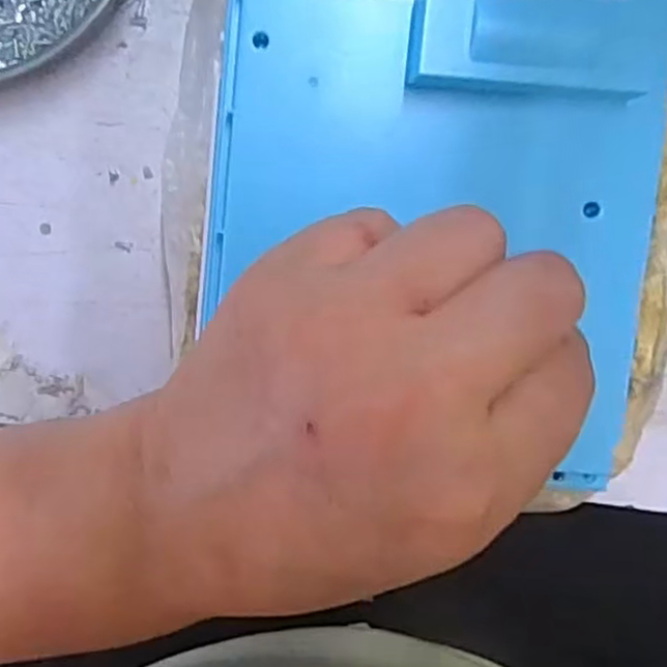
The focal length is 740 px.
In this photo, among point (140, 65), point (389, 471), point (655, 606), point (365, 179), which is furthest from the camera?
point (655, 606)

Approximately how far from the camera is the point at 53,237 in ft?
0.87

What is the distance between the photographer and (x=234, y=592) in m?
0.18

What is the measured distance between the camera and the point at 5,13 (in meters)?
0.24

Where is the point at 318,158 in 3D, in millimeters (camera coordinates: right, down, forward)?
(-5, -50, 206)

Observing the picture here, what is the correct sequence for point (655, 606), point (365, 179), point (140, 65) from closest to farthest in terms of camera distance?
point (365, 179) < point (140, 65) < point (655, 606)

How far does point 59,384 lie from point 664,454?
0.23m

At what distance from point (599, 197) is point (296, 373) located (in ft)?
0.36

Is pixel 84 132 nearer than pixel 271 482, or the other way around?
pixel 271 482

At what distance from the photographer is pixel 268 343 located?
164 mm

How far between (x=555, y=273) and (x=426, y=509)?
58mm

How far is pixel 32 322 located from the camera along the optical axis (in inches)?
10.71

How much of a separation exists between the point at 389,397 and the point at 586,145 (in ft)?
0.35

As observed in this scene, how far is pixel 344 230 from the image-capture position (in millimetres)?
181

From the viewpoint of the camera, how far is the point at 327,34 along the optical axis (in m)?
0.20

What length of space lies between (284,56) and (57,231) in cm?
11.7

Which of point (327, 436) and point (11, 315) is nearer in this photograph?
point (327, 436)

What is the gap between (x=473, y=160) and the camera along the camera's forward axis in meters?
0.21

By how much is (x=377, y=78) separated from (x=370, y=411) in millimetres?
102

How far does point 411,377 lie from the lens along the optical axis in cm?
15.1

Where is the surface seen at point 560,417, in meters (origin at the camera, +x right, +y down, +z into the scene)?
(0.048, 0.017, 0.168)

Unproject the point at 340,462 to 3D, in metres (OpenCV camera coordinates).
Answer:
(0.000, 0.025, 0.154)

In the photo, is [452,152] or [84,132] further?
[84,132]
